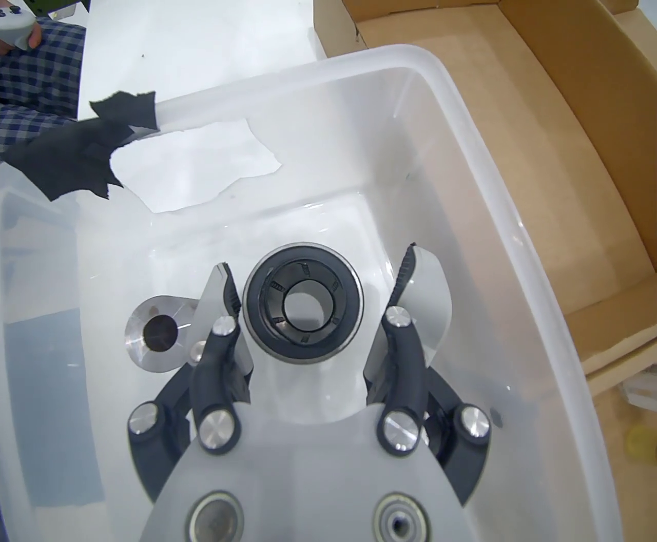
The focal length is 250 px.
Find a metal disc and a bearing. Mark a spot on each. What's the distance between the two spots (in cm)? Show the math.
Metal disc: at (154, 334), depth: about 12.3 cm
Bearing: at (304, 309), depth: about 16.9 cm
Gap across the image: about 7.3 cm
Depth gap = 16.9 - 12.3 = 4.6 cm
Distance = sqrt(gap across the image^2 + depth gap^2) = sqrt(7.3^2 + 4.6^2) = 8.6 cm
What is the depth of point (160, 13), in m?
0.237
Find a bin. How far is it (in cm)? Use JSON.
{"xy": [462, 153], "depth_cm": 8.8}
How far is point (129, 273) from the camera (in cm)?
17.9
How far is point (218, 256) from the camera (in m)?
0.180
